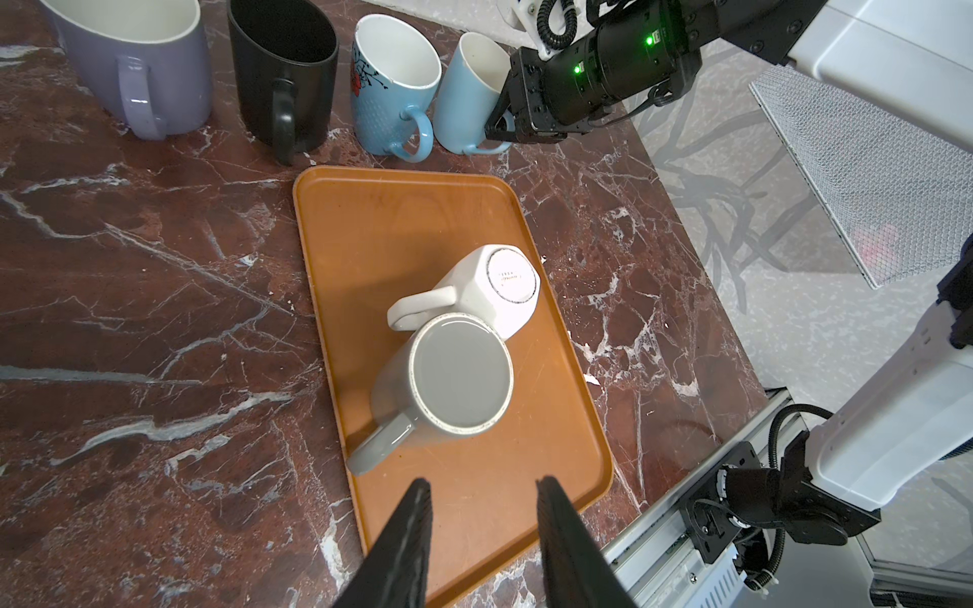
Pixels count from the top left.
Would the lilac mug at (x=133, y=45) sit on the right once the photo is rotated through 180 degrees? Format: JSON
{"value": "yes"}
From the camera's view, to which side is the gripper displaced from the blue cup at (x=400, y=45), right or left? Format: JSON
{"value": "right"}
Judging sizes from this photo as if everything were the same distance away, would you overestimate or underestimate the size of the blue cup relative to the grey mug at (x=444, y=383)? Format: JSON
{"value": "underestimate"}
In the camera image, which way should you move to go from the white mug at (x=491, y=286) toward the lilac mug at (x=133, y=45), left or right? Format: JSON
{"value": "left"}
In a top-to-bottom list of what's in the photo, would the white mug at (x=491, y=286) be placed ahead of the grey mug at (x=444, y=383)? Format: JSON
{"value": "yes"}
